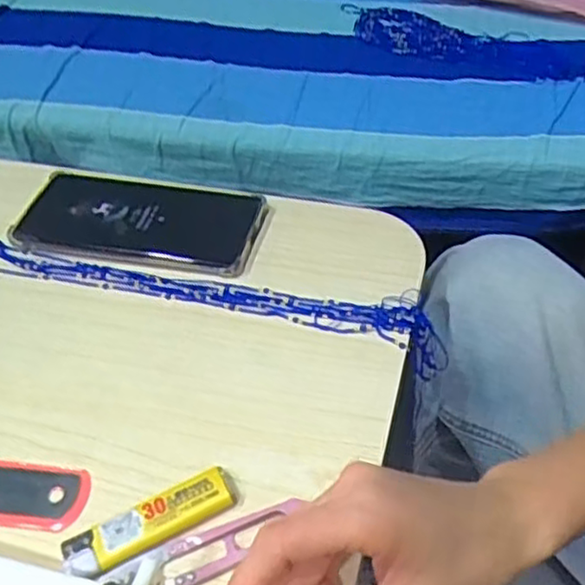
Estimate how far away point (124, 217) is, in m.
0.475
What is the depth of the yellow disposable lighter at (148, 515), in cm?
33.3
